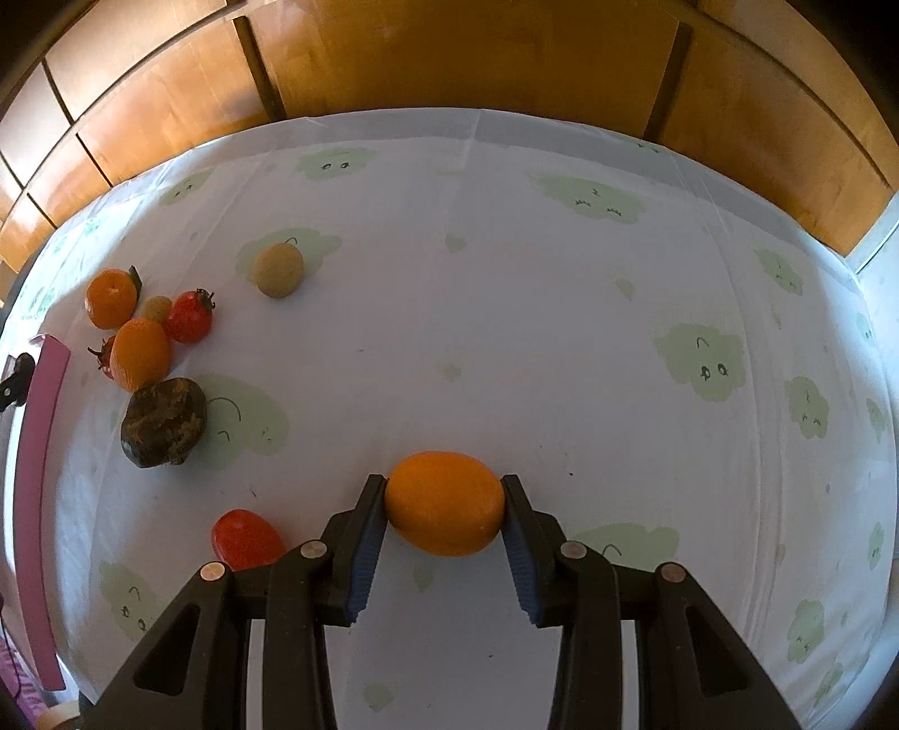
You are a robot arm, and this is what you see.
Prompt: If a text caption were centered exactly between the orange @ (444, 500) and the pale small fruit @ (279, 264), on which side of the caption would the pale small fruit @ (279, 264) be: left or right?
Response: Left

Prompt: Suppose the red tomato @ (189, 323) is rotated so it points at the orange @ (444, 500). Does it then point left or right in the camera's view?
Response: Right

